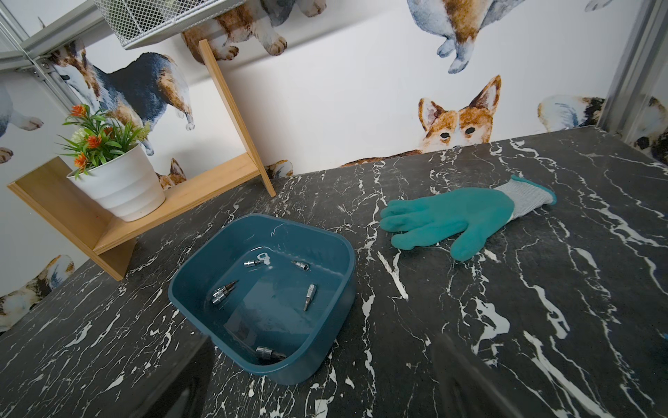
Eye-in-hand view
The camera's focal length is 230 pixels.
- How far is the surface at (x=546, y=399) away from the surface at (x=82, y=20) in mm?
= 969
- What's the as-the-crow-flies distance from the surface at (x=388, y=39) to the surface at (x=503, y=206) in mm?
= 352
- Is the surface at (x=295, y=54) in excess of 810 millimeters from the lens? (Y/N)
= N
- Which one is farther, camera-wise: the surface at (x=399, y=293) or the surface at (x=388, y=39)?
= surface at (x=388, y=39)
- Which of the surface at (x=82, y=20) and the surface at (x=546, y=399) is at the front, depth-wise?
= surface at (x=546, y=399)
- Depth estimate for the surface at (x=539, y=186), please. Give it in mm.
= 329
